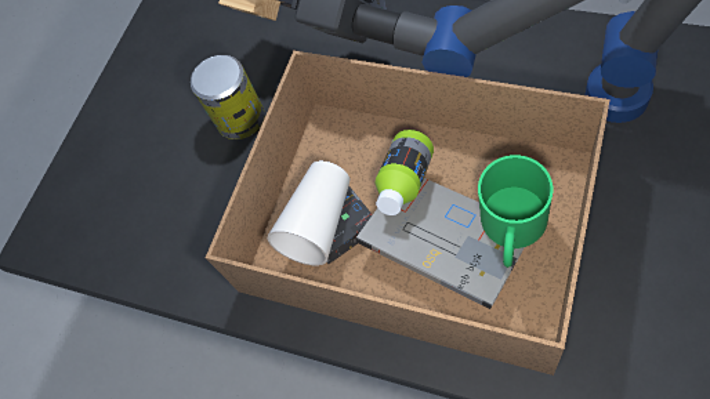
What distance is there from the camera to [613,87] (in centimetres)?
86.9

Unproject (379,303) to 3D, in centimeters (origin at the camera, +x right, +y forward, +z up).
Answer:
(2.6, 73.1, -11.0)

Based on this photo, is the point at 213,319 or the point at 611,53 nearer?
the point at 611,53

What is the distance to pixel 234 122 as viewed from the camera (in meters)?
0.95

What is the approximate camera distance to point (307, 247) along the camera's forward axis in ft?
2.84

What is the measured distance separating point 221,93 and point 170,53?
0.25 meters

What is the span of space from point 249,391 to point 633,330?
39.54 inches

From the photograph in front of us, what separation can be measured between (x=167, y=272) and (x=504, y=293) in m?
0.44

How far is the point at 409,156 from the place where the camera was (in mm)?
840

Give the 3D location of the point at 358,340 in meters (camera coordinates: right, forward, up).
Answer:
(0.005, 0.836, -0.171)

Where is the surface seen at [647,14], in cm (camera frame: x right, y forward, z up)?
(32.4, 75.2, 20.5)

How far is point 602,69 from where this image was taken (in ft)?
2.71

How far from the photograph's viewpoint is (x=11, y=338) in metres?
1.73

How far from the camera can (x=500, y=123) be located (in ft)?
2.94

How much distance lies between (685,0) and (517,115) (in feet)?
0.77

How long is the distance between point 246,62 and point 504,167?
469 millimetres

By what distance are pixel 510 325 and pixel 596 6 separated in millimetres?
1363

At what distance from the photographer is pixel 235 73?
2.989ft

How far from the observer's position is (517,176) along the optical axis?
0.81 meters

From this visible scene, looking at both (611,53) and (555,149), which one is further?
(555,149)
